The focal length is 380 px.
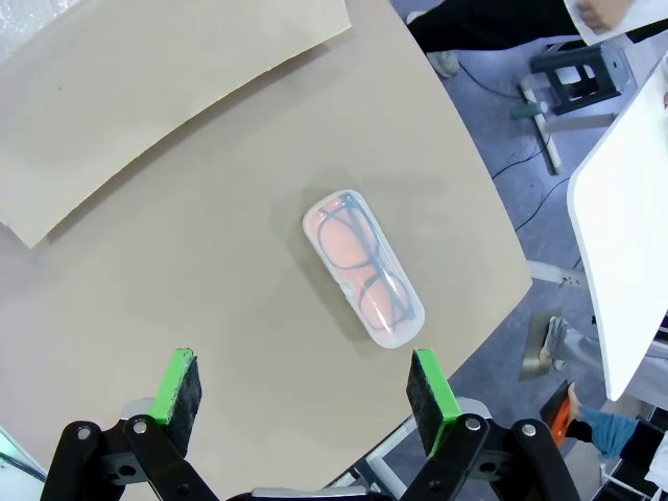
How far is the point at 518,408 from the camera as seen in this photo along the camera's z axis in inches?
67.68

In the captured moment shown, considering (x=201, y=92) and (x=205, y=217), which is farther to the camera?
(x=205, y=217)

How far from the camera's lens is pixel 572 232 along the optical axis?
1836mm

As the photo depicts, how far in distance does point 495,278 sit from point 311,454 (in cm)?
29.6

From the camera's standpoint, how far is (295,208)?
333 mm

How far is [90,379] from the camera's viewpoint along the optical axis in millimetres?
279

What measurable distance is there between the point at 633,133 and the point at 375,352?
70.5 centimetres

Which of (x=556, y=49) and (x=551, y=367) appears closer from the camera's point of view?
(x=556, y=49)

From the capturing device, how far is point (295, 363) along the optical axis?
0.349 metres

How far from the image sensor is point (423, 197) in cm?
38.1

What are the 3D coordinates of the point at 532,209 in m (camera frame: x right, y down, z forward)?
(0.977, -0.239, 1.686)

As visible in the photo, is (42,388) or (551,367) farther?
(551,367)

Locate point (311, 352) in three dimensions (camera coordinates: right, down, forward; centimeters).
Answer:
(-2.2, 9.0, 35.4)

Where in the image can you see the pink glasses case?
(363, 266)

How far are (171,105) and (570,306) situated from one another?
216.4 cm

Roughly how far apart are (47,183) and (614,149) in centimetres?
81.2

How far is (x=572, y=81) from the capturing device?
1678 millimetres

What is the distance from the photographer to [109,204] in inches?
10.74
